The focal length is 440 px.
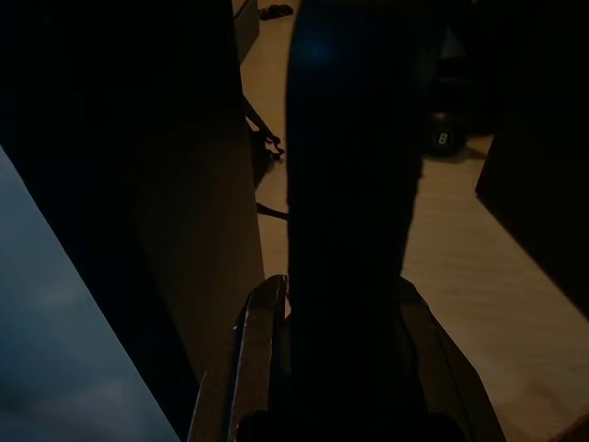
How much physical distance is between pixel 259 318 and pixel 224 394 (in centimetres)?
1.6

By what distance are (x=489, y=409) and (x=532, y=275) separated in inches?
38.76

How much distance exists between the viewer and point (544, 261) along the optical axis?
914mm

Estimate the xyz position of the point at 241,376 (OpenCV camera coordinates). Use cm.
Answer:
(-0.9, 2.5, 7.1)

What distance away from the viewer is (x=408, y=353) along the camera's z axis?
7.3 centimetres

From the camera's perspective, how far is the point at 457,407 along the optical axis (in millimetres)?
67

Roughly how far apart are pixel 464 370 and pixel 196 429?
4.4 cm

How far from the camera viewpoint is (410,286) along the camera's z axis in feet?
0.291

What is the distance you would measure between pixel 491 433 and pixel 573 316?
3.173 feet

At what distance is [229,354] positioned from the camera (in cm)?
7.6

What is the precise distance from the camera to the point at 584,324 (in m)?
0.851

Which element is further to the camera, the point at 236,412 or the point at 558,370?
the point at 558,370

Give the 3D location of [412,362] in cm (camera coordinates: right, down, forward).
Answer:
(2.0, 2.4, 7.3)

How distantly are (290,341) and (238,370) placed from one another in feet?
0.036

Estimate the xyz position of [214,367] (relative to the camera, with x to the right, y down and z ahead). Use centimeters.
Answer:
(-1.4, 2.5, 7.4)

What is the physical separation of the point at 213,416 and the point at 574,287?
97.3cm

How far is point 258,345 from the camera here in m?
0.075

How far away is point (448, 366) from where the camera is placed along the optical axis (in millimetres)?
73

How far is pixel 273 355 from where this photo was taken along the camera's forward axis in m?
0.073
